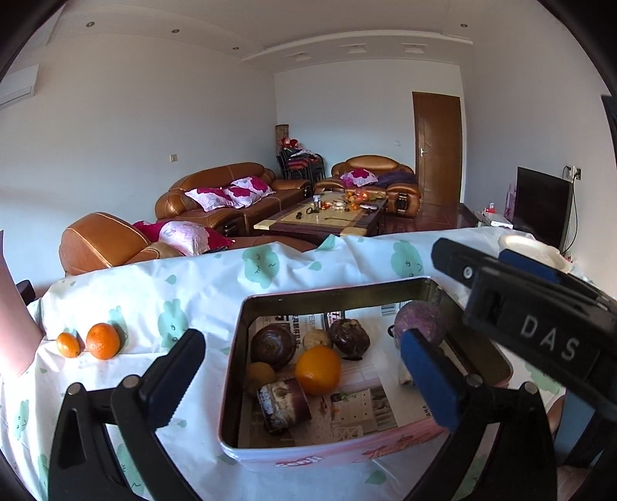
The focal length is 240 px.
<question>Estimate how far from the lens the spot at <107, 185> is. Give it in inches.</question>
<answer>64.5in.</answer>
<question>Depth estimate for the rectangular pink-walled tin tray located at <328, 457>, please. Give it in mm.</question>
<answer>99mm.</answer>
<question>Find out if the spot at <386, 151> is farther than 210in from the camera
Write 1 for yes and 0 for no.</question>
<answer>0</answer>
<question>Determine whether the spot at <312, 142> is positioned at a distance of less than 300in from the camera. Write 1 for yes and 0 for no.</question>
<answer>1</answer>
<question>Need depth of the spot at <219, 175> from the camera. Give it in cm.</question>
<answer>275.2cm.</answer>
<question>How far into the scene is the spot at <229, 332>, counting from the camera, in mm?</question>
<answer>239mm.</answer>
